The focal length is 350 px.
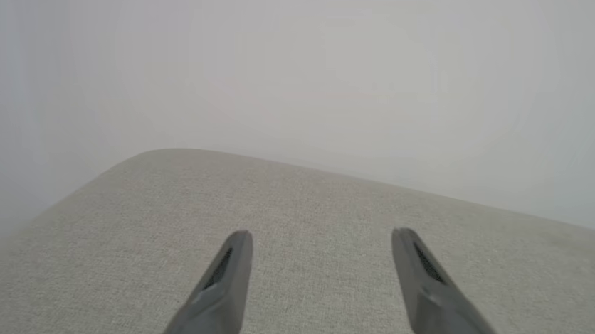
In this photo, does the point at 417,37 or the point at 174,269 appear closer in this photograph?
the point at 174,269

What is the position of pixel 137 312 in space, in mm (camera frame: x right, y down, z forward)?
(-111, 102, 248)

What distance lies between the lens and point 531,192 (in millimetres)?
631

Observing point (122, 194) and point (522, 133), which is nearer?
point (122, 194)

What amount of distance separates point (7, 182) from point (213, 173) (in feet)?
1.940

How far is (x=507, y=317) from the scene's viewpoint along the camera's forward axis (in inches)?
10.53

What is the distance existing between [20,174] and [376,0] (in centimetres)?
78.5

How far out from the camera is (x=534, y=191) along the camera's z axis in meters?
0.629

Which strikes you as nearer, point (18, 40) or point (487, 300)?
point (487, 300)

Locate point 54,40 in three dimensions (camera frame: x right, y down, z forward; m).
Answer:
(-0.418, -0.219, 0.640)

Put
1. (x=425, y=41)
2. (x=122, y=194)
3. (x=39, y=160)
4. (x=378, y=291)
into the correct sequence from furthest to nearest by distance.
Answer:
(x=39, y=160)
(x=425, y=41)
(x=122, y=194)
(x=378, y=291)

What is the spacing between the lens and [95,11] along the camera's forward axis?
0.610 m

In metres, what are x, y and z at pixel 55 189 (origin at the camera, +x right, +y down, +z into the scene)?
(-0.509, 0.048, 0.772)

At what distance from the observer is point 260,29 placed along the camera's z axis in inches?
22.96

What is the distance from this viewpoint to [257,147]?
2.184 feet

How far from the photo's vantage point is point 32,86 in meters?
0.682

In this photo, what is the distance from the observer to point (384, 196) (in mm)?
446

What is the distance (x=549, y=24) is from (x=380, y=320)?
1.784 feet

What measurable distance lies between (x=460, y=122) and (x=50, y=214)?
23.41 inches

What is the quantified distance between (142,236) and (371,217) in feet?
0.759

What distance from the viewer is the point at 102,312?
0.809 ft

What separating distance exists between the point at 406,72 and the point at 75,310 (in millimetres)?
537

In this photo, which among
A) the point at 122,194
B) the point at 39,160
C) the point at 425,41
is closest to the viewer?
the point at 122,194
